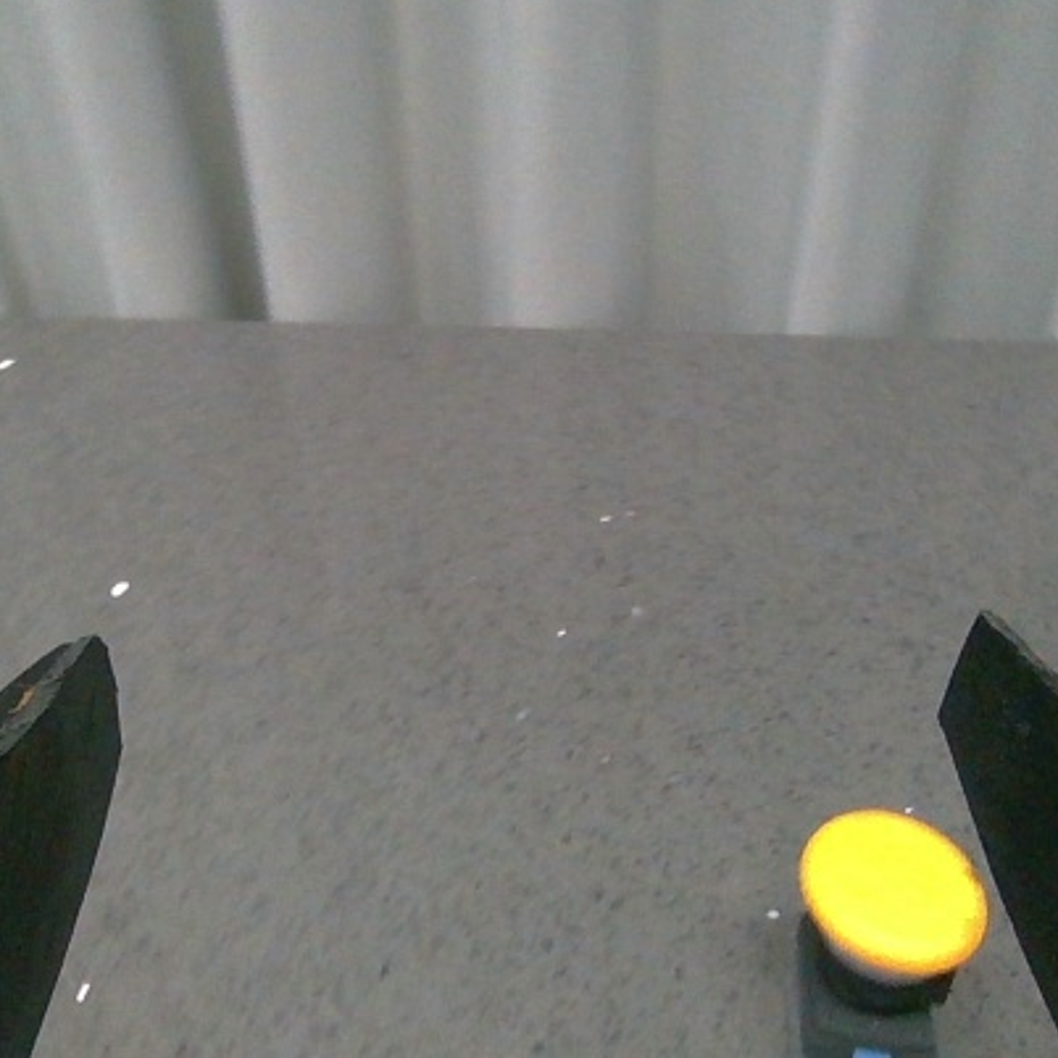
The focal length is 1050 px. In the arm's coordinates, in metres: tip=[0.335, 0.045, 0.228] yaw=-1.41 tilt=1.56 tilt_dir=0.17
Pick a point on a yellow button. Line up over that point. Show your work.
Yellow button: at (890, 893)
Where the gripper would land: below the picture
Error right in the picture ~ 0.085 m
Error up in the picture ~ 0.068 m
Picture right, in the arm's axes = (cos(yaw), sin(yaw)) = (cos(-1.41), sin(-1.41)) = (0.160, -0.987)
Picture up, in the arm's axes = (-sin(yaw), cos(yaw)) = (0.987, 0.160)
Move = error right * picture right + error up * picture up = 0.085 * (0.160, -0.987) + 0.068 * (0.987, 0.160) = (0.081, -0.073) m
Goal = tip + move = (0.335, 0.045) + (0.081, -0.073) = (0.416, -0.028) m
Distance to move = sqrt(0.081**2 + (-0.073)**2) = 0.109 m
Already lined up (within 0.02 m)? 0.109 >= 0.02, so no
